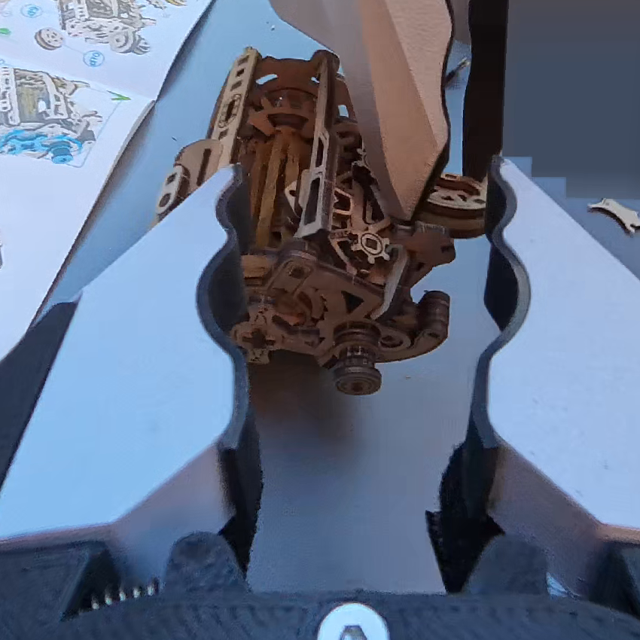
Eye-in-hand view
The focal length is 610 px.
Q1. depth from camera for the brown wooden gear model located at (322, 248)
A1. about 14.5 cm

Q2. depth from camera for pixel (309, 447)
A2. about 19.1 cm

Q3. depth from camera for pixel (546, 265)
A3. about 9.5 cm

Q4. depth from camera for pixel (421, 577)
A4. about 18.0 cm

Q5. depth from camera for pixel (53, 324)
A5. about 9.3 cm

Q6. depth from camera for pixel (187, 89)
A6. about 25.4 cm

